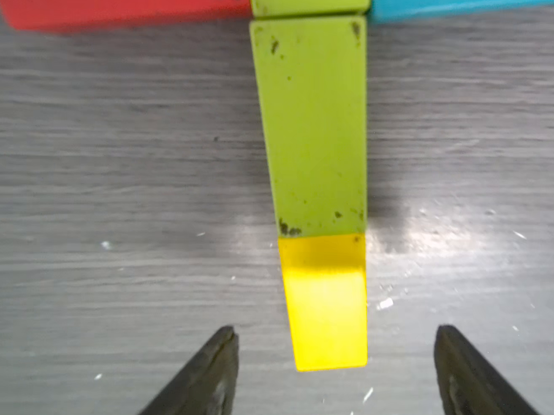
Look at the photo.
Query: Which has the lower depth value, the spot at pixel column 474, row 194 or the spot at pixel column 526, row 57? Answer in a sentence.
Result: In this photo, of the spot at pixel column 474, row 194 and the spot at pixel column 526, row 57, the one closer to the camera is the spot at pixel column 526, row 57.
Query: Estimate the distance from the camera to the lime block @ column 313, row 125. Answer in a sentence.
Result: The lime block @ column 313, row 125 appears at a camera distance of 8.0 centimetres.
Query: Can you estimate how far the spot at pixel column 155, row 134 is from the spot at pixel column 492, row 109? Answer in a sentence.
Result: Going straight from the spot at pixel column 492, row 109 to the spot at pixel column 155, row 134 covers 11.3 centimetres.
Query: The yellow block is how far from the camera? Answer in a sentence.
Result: The yellow block is at a depth of 10.4 centimetres.
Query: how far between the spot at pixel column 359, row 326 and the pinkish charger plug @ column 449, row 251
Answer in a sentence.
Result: The camera can't see the pinkish charger plug from here.
